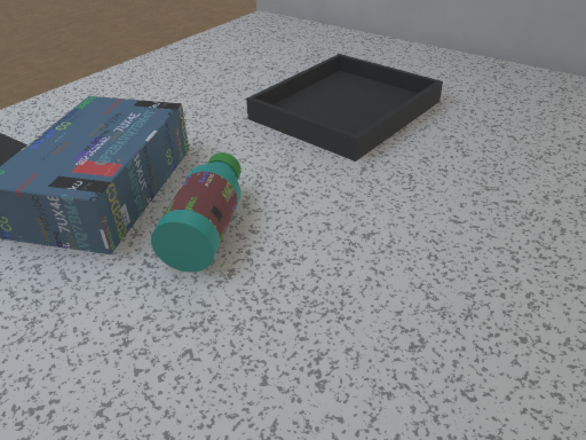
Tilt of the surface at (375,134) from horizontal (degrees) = 89 deg
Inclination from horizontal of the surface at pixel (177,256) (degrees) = 90 deg
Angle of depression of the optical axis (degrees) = 38 deg
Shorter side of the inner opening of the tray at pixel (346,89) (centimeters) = 13.6 centimetres
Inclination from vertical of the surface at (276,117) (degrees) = 0 deg
